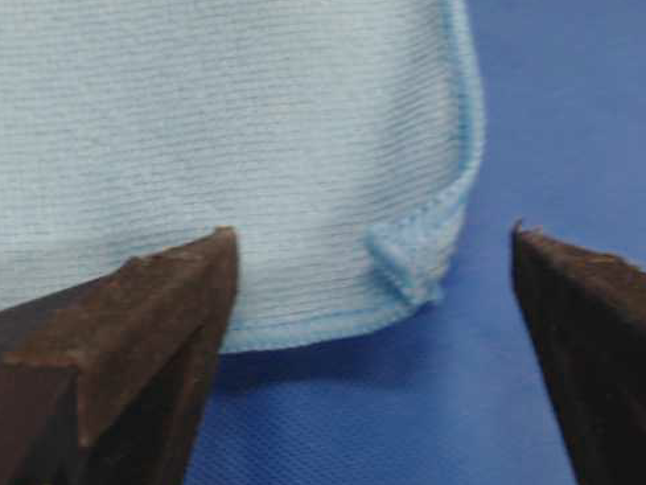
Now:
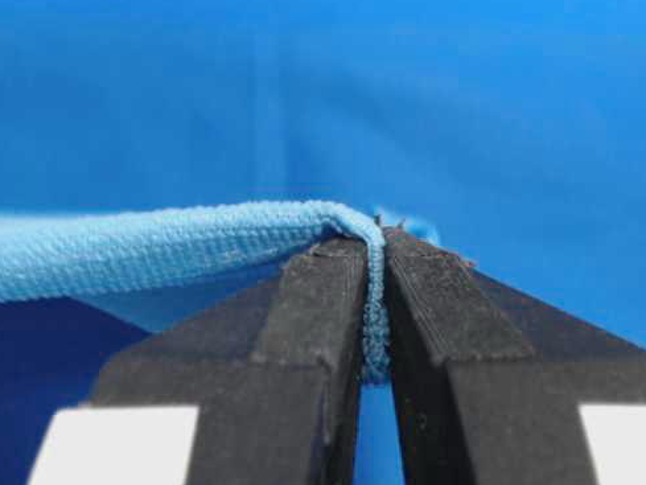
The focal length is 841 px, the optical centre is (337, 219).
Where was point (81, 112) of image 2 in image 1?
out of view
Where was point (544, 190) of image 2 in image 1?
out of view
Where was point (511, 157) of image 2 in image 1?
out of view
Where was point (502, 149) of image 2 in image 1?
out of view
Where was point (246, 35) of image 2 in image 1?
out of view
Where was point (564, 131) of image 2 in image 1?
out of view
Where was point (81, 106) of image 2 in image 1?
out of view
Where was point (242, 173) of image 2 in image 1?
out of view
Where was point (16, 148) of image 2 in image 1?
out of view
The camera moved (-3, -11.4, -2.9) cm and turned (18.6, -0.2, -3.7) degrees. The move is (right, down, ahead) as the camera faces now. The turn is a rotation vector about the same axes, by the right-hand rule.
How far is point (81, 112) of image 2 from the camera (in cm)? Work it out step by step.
Same point in image 1: out of view, so can't triangulate
Depth by eye ≈ 28.3 cm
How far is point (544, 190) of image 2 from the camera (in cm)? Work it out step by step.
Same point in image 1: out of view, so can't triangulate
Depth by eye ≈ 29.1 cm
